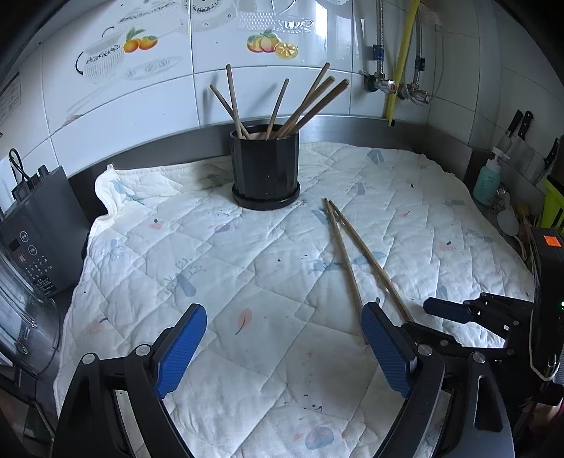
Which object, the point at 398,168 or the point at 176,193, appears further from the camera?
the point at 398,168

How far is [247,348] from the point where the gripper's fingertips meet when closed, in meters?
0.079

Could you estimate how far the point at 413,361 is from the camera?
61mm

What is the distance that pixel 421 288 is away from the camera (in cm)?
21.4

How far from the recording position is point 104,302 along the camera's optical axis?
0.197 metres

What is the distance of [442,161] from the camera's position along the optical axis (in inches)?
19.31

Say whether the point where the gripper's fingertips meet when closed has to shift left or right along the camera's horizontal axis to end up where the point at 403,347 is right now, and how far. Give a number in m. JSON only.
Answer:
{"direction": "right", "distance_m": 0.048}

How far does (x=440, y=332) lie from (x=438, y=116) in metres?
0.669

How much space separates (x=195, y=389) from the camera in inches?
5.63

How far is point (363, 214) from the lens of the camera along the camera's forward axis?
0.319 m

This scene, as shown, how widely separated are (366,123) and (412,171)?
0.159 metres

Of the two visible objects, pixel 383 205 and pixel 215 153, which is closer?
pixel 383 205

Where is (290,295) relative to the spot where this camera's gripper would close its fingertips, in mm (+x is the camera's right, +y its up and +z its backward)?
(8, -17, -86)

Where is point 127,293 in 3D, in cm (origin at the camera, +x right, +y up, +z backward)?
(-18.8, -5.9, -20.9)

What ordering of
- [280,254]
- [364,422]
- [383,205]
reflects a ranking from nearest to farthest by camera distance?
[364,422] < [280,254] < [383,205]

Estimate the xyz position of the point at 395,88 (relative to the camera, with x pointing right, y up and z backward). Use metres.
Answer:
(0.243, 0.337, -0.329)

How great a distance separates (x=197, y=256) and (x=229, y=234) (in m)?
0.054

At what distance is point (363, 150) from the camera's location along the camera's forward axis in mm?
444

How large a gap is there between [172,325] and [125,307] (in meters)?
0.073

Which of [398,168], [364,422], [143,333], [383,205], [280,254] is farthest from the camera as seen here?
[398,168]

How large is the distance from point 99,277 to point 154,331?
0.144 meters

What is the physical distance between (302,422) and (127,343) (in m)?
0.183

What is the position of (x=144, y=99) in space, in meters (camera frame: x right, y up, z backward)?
(-0.249, 0.261, -0.264)

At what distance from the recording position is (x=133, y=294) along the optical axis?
0.209 meters

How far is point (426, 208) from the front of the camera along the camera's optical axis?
0.336 meters

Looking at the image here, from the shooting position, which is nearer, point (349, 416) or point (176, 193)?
point (349, 416)

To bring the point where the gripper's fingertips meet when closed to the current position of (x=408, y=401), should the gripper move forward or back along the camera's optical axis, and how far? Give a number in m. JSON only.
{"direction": "back", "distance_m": 0.085}
